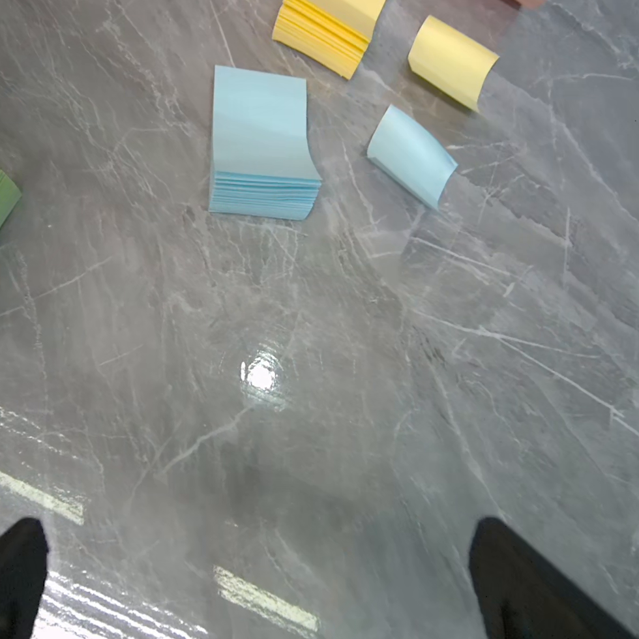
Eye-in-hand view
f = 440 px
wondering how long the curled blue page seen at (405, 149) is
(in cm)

About 5.1 centimeters

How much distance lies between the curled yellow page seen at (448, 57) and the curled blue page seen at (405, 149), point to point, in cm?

About 7.5 centimeters

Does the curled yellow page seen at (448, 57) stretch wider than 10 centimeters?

No

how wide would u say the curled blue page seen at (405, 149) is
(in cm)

About 3.3 centimeters

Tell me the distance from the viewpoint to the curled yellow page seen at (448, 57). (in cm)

About 27.7 centimeters

